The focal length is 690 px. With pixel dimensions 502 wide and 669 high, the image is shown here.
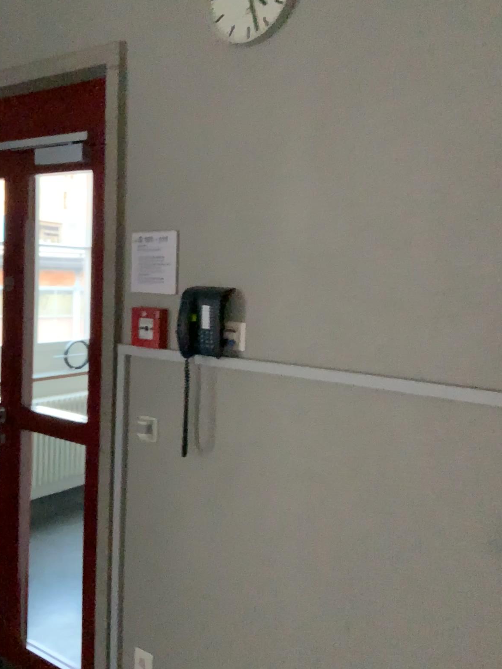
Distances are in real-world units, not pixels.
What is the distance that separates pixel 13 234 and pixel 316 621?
191 centimetres

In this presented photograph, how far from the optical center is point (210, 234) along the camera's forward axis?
7.07 feet

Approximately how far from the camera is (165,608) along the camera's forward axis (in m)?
2.37

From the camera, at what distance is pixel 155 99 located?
2.26 m

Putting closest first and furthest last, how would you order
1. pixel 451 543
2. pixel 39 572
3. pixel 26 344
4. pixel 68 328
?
pixel 451 543 → pixel 26 344 → pixel 39 572 → pixel 68 328

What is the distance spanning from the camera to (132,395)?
7.87ft

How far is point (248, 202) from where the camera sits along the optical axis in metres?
2.06

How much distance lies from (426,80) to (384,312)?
59 centimetres

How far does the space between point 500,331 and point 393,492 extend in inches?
20.0

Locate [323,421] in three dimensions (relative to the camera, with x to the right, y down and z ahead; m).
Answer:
(0.20, 0.24, 1.95)

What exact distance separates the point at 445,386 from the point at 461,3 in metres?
0.93

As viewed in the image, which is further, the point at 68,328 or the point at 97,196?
the point at 68,328

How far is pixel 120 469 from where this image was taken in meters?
2.47

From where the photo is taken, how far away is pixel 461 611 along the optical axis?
1.74 m

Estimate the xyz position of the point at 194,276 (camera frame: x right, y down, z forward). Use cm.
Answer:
(-18, -19, 221)

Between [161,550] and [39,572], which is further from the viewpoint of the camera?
[39,572]

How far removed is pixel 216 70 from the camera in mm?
2100

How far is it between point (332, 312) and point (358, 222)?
257 mm

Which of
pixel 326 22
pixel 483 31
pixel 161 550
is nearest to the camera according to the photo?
pixel 483 31

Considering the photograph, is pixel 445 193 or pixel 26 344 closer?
pixel 445 193

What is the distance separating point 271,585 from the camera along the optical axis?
6.86ft

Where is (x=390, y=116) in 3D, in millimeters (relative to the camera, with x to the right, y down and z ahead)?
(362, -567, 1763)

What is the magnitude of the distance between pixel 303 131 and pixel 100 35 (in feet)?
3.17
